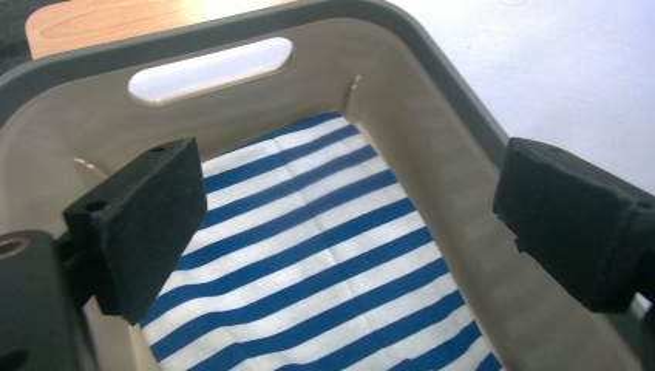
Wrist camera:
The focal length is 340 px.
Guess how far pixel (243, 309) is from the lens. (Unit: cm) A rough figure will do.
17cm.
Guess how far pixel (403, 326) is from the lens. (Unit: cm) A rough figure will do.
17cm.
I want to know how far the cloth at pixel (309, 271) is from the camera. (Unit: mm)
174mm.
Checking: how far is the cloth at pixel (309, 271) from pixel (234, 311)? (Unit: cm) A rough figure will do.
4cm.
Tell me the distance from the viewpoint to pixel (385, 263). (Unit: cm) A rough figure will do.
17cm.
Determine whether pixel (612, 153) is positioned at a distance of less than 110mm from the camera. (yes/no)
No.
